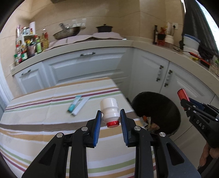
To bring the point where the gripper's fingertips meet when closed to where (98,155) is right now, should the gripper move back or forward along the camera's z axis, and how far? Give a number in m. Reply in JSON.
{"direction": "forward", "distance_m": 0.019}

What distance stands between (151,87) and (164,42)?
57.5 centimetres

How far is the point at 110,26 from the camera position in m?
0.714

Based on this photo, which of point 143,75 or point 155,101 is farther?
point 143,75

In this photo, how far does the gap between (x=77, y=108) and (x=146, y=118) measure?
428 mm

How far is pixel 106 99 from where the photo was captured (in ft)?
0.385

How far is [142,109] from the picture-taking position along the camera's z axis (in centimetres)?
48.0

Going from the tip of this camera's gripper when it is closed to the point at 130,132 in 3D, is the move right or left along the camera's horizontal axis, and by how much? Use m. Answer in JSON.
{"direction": "right", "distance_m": 0.019}

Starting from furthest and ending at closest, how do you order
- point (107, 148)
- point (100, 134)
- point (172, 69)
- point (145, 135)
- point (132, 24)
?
1. point (132, 24)
2. point (172, 69)
3. point (100, 134)
4. point (107, 148)
5. point (145, 135)

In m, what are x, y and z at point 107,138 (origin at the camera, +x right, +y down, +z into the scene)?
(-0.008, 0.115, 0.186)

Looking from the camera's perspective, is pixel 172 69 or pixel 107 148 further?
pixel 172 69

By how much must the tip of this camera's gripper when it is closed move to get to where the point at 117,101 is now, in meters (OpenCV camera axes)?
(0.025, -0.002, 0.162)

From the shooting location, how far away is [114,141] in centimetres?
17.8

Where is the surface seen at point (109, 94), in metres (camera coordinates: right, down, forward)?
(-0.003, 0.010, 0.323)

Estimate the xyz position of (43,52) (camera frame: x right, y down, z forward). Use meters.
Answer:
(-0.505, -0.297, 0.431)

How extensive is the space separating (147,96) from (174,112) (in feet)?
0.614

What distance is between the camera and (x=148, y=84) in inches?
24.96

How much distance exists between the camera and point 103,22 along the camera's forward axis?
0.873m

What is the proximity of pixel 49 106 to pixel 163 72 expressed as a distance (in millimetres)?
644

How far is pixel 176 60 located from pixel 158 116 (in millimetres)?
351

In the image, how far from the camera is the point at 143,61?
0.625 m

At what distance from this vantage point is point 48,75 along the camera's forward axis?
1.858 ft

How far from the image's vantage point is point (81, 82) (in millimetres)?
394

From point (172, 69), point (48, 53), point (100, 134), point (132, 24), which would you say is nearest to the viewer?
point (100, 134)

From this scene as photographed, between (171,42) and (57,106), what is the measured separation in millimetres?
1058

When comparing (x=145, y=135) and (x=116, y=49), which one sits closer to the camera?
(x=145, y=135)

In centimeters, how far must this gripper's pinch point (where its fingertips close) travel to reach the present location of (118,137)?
9.9
